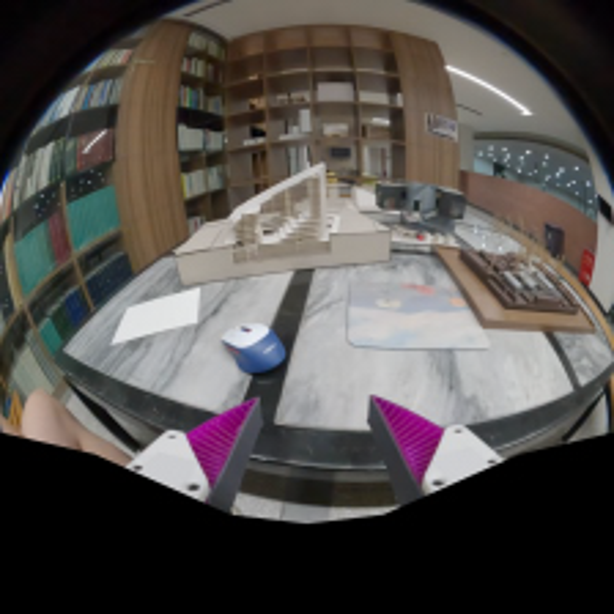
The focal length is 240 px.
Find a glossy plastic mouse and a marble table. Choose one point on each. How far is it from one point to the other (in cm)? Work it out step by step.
Glossy plastic mouse: pixel (256, 349), depth ≈ 31.0 cm
Marble table: pixel (330, 385), depth ≈ 29.4 cm
Gap in the image plane ≈ 10.6 cm
Depth gap = 31.0 − 29.4 = 1.6 cm
Straight-line distance = √(gap in the image plane² + depth gap²) = √(10.6² + 1.6²) = 10.7 cm
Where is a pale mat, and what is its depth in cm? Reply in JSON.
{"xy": [418, 324], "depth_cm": 38.2}
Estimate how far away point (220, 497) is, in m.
0.066
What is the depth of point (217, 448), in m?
0.092
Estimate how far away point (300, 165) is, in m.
5.732
